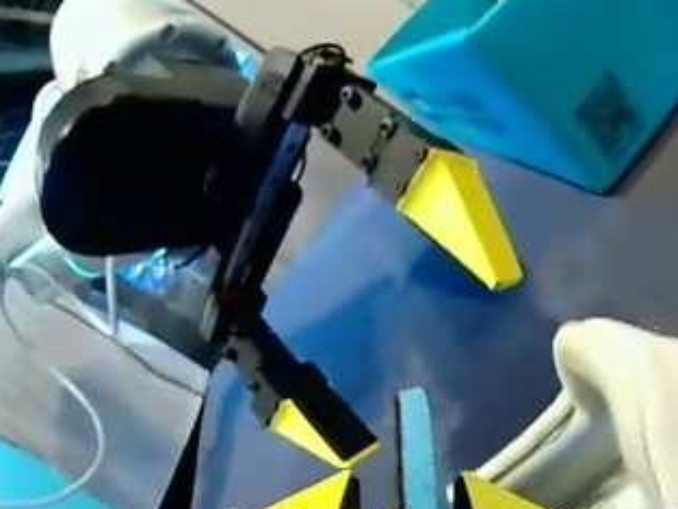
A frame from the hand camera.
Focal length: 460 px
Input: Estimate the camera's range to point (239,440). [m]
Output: approximately 0.581 m
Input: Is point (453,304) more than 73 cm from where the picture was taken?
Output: no
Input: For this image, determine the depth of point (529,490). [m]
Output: approximately 0.113 m
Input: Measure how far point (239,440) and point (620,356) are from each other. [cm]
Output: approximately 58.9 cm
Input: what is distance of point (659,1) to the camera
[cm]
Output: approximately 21.5 cm
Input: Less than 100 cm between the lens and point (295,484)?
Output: yes
